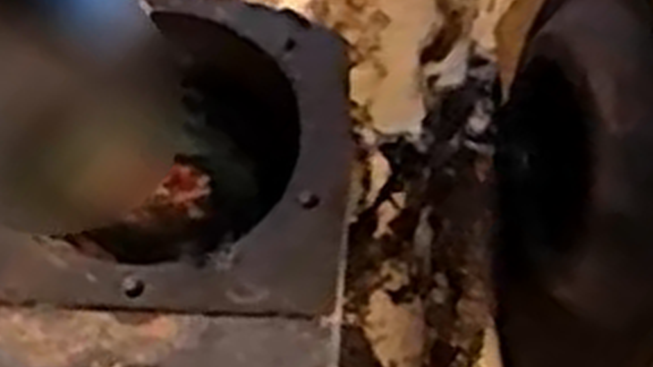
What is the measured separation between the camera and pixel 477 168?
1.636 ft

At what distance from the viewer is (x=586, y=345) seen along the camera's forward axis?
0.46 metres

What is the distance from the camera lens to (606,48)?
0.42 metres

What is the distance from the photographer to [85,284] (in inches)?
17.93

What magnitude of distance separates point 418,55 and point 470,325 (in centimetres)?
13.8

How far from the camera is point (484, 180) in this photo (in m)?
0.50

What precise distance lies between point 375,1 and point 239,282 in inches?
6.83

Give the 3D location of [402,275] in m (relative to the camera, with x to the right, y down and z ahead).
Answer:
(0.031, 0.038, 0.537)

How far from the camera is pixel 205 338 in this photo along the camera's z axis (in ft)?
1.45

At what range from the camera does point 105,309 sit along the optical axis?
44.7 centimetres

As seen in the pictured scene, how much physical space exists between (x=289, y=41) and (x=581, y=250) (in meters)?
0.15

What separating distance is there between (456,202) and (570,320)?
66mm

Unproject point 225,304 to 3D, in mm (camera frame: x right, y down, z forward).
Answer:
(-36, 43, 457)

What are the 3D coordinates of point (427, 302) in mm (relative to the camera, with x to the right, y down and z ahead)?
(39, 47, 514)

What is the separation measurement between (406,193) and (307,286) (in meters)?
0.10

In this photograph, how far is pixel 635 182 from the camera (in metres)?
0.41

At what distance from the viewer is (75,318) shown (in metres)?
0.44
